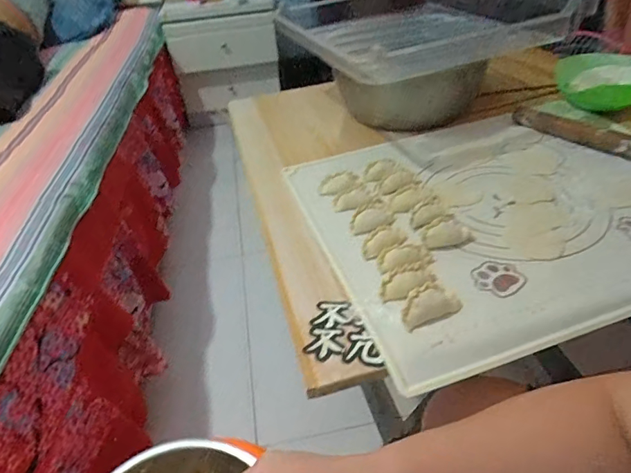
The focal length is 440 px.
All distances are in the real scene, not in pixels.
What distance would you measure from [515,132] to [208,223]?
124.1 cm

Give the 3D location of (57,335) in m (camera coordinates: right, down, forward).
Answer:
(-0.377, 0.145, 0.651)

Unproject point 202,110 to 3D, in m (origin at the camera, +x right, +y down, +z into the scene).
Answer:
(-0.507, -0.566, 1.995)

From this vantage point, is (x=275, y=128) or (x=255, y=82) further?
(x=255, y=82)

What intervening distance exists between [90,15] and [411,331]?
1.97m

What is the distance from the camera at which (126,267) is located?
0.94 metres

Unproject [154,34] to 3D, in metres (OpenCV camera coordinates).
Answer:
(-0.619, -0.778, 1.711)

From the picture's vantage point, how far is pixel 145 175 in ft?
4.27

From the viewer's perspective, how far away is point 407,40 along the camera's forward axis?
2.598ft

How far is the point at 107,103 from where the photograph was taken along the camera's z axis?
1.13 metres

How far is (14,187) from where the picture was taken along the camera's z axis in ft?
2.69

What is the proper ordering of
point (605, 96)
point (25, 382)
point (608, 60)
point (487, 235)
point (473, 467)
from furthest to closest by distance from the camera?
point (608, 60), point (605, 96), point (25, 382), point (487, 235), point (473, 467)

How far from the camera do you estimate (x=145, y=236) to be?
3.463 feet

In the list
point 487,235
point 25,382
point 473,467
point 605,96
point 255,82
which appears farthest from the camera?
point 255,82

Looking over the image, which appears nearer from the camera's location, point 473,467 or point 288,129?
point 473,467

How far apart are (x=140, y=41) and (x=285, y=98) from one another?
961 mm

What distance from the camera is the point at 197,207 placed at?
1661mm

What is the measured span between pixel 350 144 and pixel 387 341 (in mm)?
447

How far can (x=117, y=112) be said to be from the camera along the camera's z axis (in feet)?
3.81

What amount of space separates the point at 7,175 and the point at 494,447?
91.2cm

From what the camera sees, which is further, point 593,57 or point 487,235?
point 593,57

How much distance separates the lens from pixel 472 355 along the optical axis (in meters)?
0.39

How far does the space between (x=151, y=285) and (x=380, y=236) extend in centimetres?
71.0
